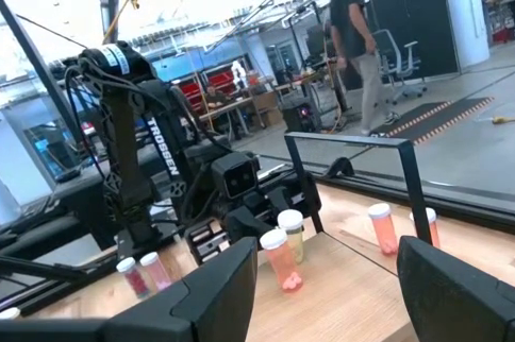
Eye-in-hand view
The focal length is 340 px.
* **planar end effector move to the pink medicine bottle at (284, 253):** left by 2.3cm / down by 13.3cm
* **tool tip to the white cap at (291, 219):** 29.9cm
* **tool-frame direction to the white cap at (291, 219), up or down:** down
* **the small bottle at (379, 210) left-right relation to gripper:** right
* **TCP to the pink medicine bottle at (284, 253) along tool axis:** 22.4cm
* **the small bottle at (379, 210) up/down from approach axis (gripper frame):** down by 9.7cm
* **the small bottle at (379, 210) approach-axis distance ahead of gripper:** 25.4cm
